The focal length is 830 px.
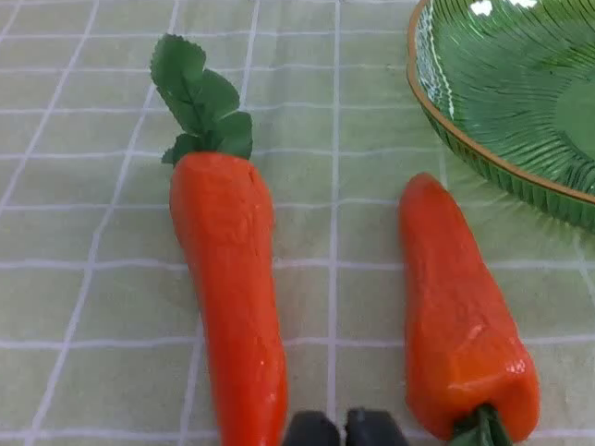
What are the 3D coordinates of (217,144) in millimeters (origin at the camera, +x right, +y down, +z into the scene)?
(-32, -31, 338)

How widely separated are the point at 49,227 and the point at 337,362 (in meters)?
0.140

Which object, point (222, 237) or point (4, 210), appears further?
point (4, 210)

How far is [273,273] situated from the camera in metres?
0.318

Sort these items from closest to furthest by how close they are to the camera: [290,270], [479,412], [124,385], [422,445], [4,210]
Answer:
[479,412]
[422,445]
[124,385]
[290,270]
[4,210]

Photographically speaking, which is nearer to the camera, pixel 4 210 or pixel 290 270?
pixel 290 270

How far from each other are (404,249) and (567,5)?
20.5 centimetres

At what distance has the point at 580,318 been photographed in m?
0.292

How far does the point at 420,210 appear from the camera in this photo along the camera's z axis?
1.024ft

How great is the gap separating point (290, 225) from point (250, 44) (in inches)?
6.22

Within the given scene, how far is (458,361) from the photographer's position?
23.6 cm

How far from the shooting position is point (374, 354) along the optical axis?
0.934 ft

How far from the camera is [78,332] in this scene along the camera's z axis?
29.9 cm

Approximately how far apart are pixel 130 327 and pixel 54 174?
10.7 cm

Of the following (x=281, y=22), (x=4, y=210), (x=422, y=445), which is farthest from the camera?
(x=281, y=22)

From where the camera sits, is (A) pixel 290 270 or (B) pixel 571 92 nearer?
(A) pixel 290 270

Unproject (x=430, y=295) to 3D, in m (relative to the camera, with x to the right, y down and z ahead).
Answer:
(0.043, 0.023, 0.265)

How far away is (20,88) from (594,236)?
0.953ft

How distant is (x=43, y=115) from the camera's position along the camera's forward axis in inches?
16.35

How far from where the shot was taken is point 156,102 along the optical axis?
420mm

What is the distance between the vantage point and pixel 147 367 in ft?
0.935

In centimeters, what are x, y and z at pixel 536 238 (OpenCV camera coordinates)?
(9.4, 0.6, 32.7)
